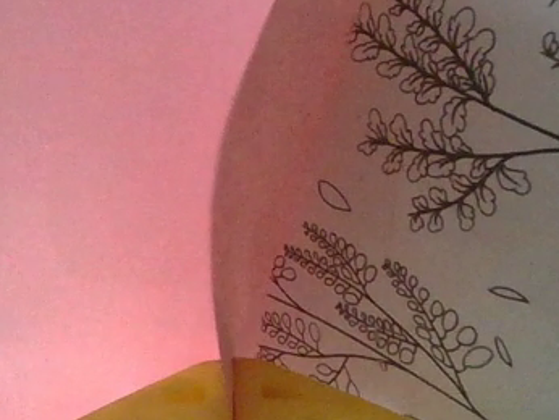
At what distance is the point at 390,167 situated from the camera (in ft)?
0.304

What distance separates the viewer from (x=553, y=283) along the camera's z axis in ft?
0.264

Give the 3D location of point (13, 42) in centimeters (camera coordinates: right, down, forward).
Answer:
(-4.6, -2.9, 10.3)

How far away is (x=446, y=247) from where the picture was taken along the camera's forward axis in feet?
0.293

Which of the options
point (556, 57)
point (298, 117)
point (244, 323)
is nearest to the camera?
point (556, 57)

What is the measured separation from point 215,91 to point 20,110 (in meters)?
0.038

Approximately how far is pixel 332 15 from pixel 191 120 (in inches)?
1.07

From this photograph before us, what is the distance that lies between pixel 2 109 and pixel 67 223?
0.024 meters

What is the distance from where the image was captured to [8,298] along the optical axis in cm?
12.4

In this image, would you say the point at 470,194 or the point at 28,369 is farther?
the point at 28,369

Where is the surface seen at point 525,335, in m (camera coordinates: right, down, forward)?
(0.031, 0.016, 0.084)

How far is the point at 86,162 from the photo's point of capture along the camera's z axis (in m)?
0.107

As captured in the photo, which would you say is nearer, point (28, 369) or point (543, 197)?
point (543, 197)

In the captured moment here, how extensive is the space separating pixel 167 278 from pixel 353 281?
3.2 cm

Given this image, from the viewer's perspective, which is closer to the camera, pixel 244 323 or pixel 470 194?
pixel 470 194

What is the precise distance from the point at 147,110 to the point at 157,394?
44 mm

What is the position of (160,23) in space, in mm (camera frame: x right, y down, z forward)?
(-18, -29, 94)

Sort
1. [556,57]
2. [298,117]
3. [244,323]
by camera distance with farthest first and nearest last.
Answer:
[244,323] > [298,117] > [556,57]

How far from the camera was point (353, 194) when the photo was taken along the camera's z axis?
9.8 centimetres

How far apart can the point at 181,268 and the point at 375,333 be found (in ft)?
0.111

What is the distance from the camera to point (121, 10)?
9.5 centimetres

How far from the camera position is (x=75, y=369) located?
0.407 feet

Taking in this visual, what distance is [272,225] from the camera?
0.366ft
